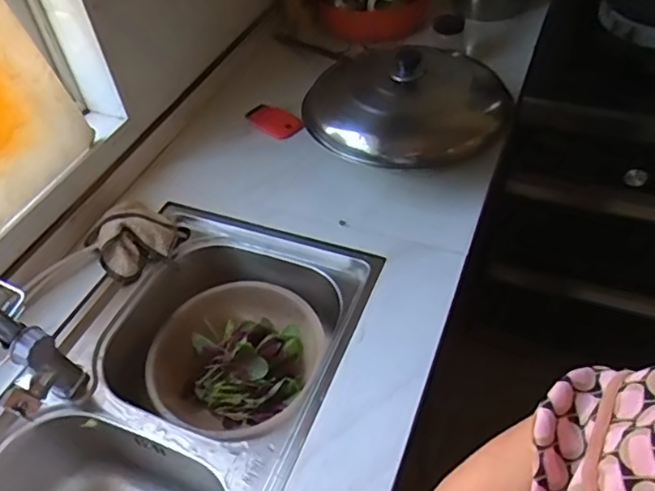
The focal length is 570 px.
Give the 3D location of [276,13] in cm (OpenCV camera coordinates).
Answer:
(-11.4, -52.1, 126.9)

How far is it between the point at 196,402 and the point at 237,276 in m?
0.203

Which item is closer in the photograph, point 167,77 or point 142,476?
point 142,476

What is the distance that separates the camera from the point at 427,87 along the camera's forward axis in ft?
2.878

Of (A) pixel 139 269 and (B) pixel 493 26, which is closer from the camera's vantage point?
(A) pixel 139 269

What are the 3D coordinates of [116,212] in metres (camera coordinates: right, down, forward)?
(-0.334, -0.052, 0.885)

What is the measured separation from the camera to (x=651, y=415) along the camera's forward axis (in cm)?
30.8

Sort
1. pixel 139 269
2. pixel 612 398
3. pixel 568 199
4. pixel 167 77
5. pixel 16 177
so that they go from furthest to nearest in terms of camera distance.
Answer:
pixel 167 77
pixel 568 199
pixel 139 269
pixel 16 177
pixel 612 398

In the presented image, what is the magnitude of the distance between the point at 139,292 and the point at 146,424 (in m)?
0.235

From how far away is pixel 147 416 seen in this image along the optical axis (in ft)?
2.286

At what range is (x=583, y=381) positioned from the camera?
1.226ft

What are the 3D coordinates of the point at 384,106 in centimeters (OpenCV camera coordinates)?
(8.6, -21.1, 86.4)

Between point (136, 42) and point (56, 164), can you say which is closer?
point (56, 164)

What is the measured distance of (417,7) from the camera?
3.870 ft

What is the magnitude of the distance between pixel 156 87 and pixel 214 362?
0.726 metres

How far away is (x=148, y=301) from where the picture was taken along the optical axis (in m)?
0.879

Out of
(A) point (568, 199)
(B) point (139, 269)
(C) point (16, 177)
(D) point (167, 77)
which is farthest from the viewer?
(D) point (167, 77)

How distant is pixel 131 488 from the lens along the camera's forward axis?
0.796 m

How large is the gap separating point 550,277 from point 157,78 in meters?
0.995

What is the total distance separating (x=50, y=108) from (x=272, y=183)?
1.139 ft

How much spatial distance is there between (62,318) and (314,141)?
1.526ft

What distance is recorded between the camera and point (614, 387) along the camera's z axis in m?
0.346

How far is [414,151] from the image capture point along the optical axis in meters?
0.861
